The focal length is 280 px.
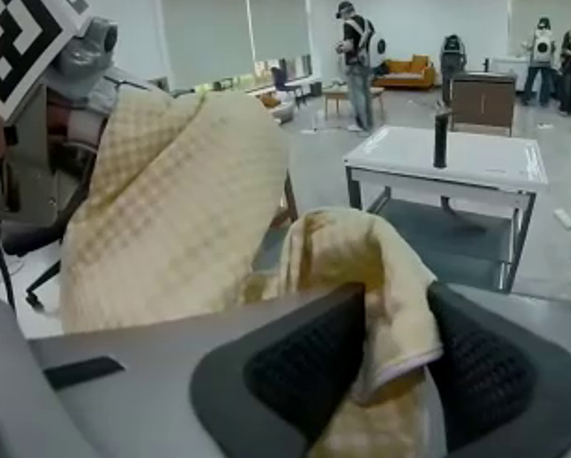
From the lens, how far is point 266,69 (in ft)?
15.233

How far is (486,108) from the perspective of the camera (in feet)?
7.697

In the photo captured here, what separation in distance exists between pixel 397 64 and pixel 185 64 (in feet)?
12.841

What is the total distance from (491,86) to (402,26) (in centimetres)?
321.0

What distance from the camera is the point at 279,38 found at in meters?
4.524

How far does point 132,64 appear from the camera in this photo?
10.274 ft

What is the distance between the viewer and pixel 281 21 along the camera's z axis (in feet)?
14.394

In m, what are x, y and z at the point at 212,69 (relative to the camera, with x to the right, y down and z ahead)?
(-1.225, -2.268, 3.946)

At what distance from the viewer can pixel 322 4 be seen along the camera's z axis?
184.34 inches

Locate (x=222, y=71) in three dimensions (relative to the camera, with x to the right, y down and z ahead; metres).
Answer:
(-1.113, -2.319, 4.071)

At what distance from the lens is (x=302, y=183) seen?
8.320ft

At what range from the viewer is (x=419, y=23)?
396.4cm

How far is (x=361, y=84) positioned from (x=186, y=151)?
3.400m

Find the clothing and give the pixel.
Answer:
(393,300)

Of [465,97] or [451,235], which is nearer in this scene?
[451,235]

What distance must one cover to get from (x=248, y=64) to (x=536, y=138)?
4495 mm

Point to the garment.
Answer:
[175,209]

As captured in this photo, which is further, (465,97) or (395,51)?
(395,51)

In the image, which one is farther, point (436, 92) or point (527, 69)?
point (436, 92)
